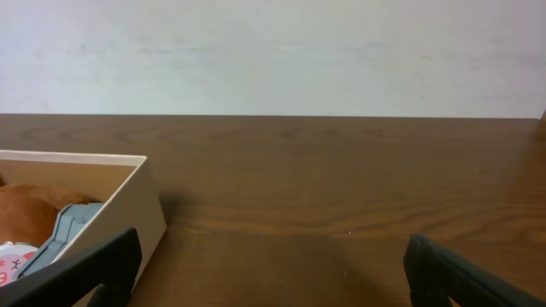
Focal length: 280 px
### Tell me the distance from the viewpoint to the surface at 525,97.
The camera is 22.1 inches from the surface at 525,97.

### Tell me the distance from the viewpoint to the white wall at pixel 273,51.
The camera is 21.0 inches from the white wall at pixel 273,51.

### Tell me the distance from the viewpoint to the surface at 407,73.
The camera is 21.5 inches from the surface at 407,73.

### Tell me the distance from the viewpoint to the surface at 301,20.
The camera is 19.8 inches from the surface at 301,20.

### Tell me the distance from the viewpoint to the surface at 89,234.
The camera is 7.7 inches from the surface at 89,234.

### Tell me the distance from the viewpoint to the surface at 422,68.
The camera is 21.2 inches from the surface at 422,68.

